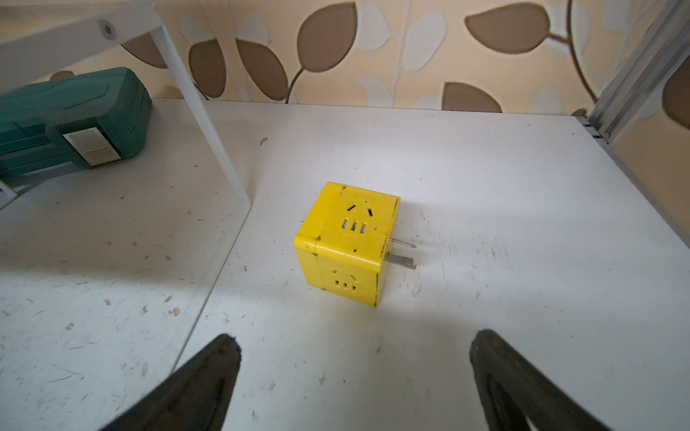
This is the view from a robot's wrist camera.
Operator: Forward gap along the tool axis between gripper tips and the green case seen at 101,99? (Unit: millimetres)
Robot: 269
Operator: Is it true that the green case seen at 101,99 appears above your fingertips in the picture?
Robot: yes
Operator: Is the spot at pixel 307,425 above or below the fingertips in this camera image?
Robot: below
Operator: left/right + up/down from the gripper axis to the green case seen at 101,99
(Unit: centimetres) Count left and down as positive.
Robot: [32.2, -6.9]
